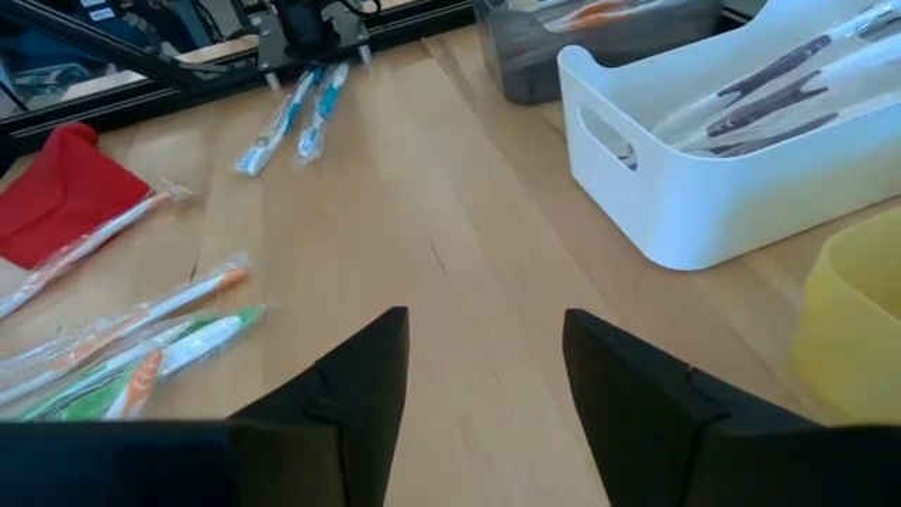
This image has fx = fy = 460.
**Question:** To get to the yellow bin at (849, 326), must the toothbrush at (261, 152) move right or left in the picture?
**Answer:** right

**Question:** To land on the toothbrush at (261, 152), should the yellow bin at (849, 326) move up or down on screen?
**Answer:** up

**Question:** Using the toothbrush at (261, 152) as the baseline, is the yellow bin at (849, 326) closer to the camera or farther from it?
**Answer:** closer

